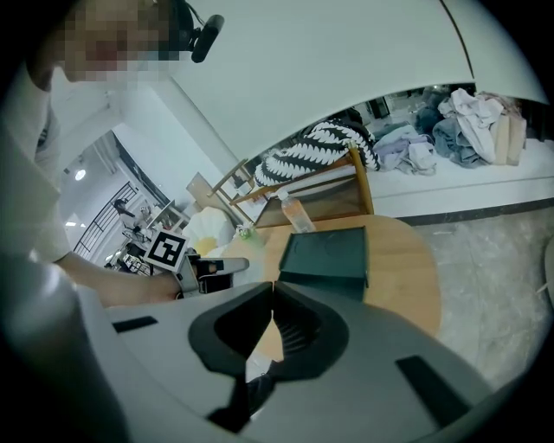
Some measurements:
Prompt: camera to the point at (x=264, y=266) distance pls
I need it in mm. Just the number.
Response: 532

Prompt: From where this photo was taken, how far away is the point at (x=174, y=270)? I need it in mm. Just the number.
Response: 168

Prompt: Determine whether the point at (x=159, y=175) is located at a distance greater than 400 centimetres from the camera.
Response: No

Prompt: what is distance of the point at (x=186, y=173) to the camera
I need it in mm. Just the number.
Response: 1336

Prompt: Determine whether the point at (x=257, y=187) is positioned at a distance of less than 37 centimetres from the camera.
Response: No

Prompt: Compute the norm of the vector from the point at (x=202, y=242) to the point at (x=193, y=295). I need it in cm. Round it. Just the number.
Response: 158

